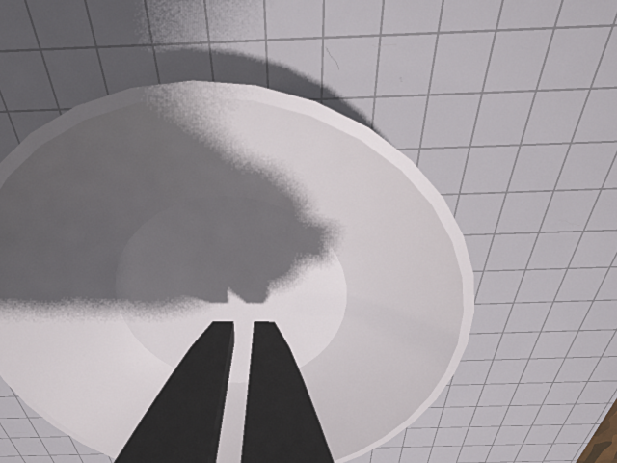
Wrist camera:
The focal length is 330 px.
Straight-line distance, the plate @ (209, 241) to the spot at pixel (276, 195)? Use centimetres. Roughly is fine. Say it as you would aloud. Three centimetres.
Straight-line distance, the spot at pixel (266, 68) to the spot at pixel (380, 84)? Use centimetres. Roughly is fine. Say it as you would aloud. Three centimetres.
Straight-line distance, the spot at pixel (340, 403) to the spot at pixel (562, 374)? Use centimetres. Roughly is fine. Say it as you would aloud. Ten centimetres.
Straight-line distance, the spot at pixel (141, 231) to the spot at pixel (145, 408)? Use centimetres. Roughly is fine. Say it as you would aloud. Seven centimetres.
How far is the spot at pixel (276, 195) from where the picture was taken? Use centimetres. Roughly is fine. Say it as you would aloud. Ten centimetres.
Looking at this photo, what's the depth of the spot at pixel (266, 68)? Use centimetres. Roughly is fine. Say it as you would aloud. Nine centimetres.
